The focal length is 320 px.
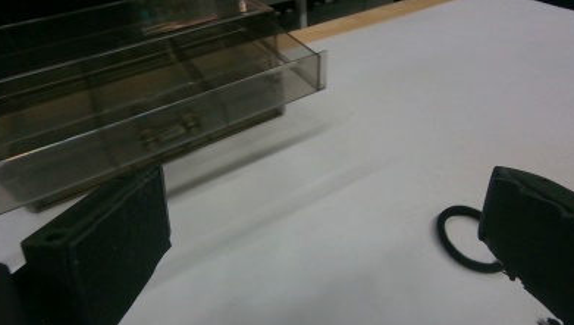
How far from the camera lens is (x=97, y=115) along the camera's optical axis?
0.769ft

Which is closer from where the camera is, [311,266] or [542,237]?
[542,237]

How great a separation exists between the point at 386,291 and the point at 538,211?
0.456ft

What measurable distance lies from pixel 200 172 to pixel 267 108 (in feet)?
0.310

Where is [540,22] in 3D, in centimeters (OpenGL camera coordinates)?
(36.4, 20.0, -44.7)

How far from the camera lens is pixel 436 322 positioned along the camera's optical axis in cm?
17.5

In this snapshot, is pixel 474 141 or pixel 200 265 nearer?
pixel 200 265

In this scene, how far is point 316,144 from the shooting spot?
0.955ft

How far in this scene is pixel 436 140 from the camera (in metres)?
0.284

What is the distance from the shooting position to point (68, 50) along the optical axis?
12.07 inches

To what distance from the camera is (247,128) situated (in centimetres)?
31.3

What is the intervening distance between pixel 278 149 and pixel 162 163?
10.4 centimetres

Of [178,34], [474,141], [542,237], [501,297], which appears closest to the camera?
[542,237]

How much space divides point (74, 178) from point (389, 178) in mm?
217

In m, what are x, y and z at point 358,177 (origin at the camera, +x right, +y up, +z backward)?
(0.059, -0.012, -0.259)

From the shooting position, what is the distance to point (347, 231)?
22.2 centimetres

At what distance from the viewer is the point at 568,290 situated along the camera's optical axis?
0.202ft

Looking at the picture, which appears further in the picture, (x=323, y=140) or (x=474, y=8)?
(x=474, y=8)

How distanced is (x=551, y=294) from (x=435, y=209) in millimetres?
174

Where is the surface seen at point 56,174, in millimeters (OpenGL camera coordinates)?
(-125, -6, -174)

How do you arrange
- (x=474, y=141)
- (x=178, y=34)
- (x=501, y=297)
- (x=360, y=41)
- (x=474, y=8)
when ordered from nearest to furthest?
(x=501, y=297) → (x=178, y=34) → (x=474, y=141) → (x=360, y=41) → (x=474, y=8)

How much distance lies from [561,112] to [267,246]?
0.309 metres

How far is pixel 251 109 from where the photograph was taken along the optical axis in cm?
21.3
